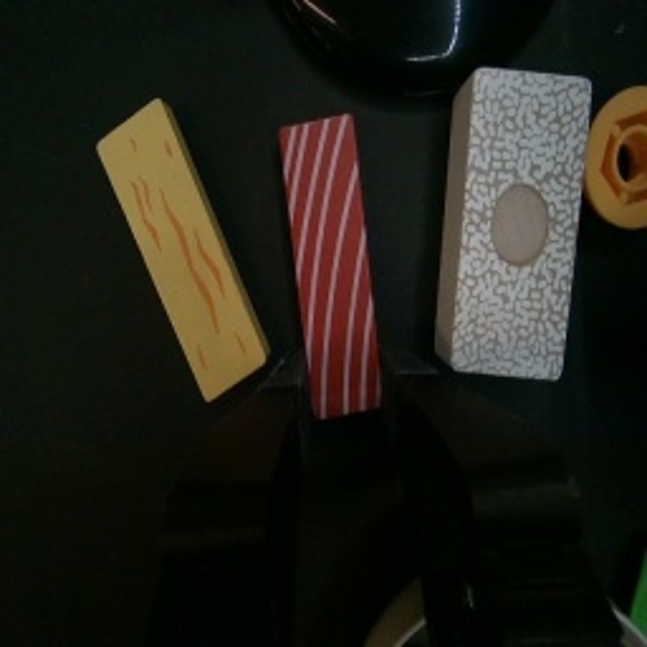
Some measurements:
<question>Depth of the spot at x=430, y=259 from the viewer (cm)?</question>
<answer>13.6 cm</answer>
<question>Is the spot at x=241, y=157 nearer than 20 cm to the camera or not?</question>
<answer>yes</answer>
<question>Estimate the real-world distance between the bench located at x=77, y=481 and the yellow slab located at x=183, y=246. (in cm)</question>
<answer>7.9 cm</answer>
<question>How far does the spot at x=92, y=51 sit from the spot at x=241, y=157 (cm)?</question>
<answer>5.7 cm</answer>
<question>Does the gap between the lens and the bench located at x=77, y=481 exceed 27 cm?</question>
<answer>no</answer>
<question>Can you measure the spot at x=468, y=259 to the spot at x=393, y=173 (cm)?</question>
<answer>3.4 cm</answer>
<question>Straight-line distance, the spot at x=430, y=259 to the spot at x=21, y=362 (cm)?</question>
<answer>14.7 cm</answer>
